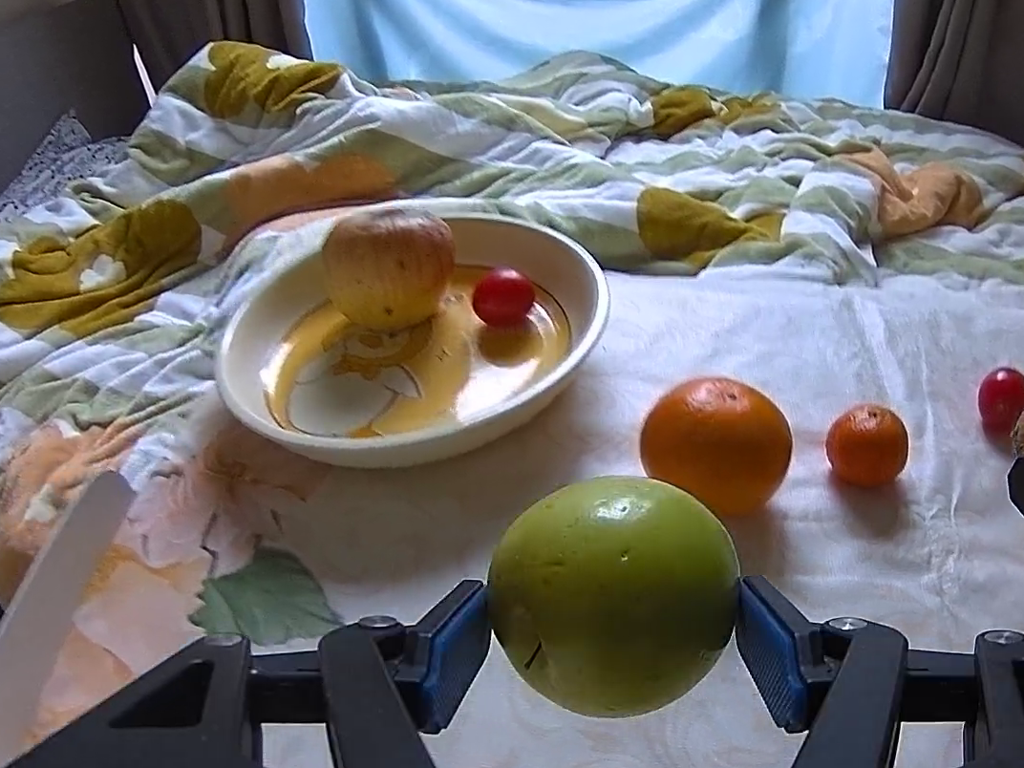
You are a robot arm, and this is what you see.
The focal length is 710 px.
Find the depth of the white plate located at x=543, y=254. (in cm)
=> 37.9 centimetres
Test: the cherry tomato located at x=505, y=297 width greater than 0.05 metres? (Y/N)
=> N
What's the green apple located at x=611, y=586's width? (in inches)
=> 1.8 inches
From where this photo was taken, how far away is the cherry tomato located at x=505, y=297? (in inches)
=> 13.7 inches
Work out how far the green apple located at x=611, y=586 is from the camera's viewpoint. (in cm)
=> 11.9 centimetres
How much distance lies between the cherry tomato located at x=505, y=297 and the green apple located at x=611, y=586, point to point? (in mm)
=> 253 millimetres
